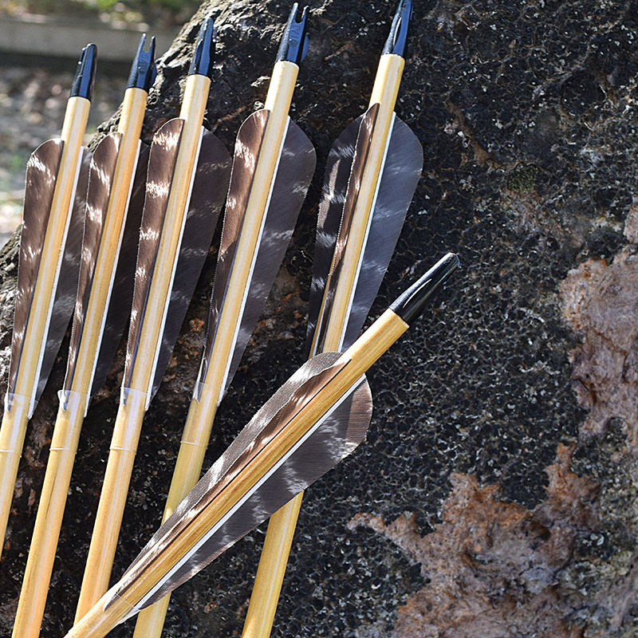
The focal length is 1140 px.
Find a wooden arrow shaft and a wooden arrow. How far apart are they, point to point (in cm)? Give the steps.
Wooden arrow shaft: pixel (143, 357), depth ≈ 42.6 cm
Wooden arrow: pixel (163, 286), depth ≈ 42.8 cm
Gap across the image ≈ 2.8 cm
Depth gap = 42.8 - 42.6 = 0.2 cm
Total distance = sqrt(gap across the image^2 + depth gap^2) = sqrt(2.8^2 + 0.2^2) = 2.8 cm
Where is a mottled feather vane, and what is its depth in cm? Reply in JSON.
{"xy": [271, 230], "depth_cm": 43.2}
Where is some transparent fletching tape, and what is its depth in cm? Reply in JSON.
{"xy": [68, 421], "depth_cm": 43.2}
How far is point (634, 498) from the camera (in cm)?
45.8
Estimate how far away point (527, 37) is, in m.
0.447
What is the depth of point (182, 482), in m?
0.418
